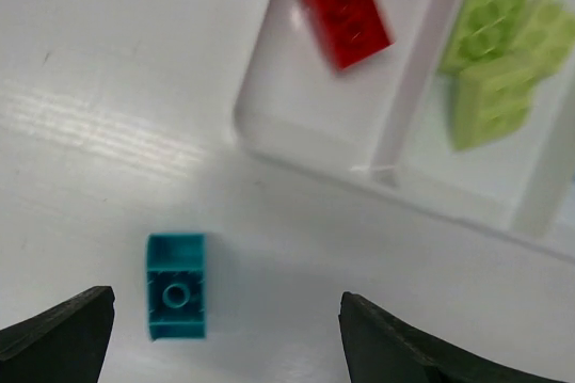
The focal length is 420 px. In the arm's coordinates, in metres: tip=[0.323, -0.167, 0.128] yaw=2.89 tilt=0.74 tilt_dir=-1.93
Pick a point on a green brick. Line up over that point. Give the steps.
Green brick: at (489, 17)
Where the gripper would land: (214, 253)
Gap right in the image ≈ 0.148 m
Gap up in the image ≈ 0.134 m
Image right, in the arm's axes = (cos(yaw), sin(yaw)) = (cos(2.89), sin(2.89)) = (-0.969, 0.249)
Image up, in the arm's axes = (-sin(yaw), cos(yaw)) = (-0.249, -0.969)
Move = gap right × image right + gap up × image up = 0.148 × (-0.969, 0.249) + 0.134 × (-0.249, -0.969) = (-0.177, -0.093) m
Goal = tip + move = (0.323, -0.167) + (-0.177, -0.093) = (0.146, -0.260) m
Distance to move = √((-0.177)² + (-0.093)²) = 0.200 m
Lined up already (within 0.02 m)? 0.200 ≥ 0.02, so no
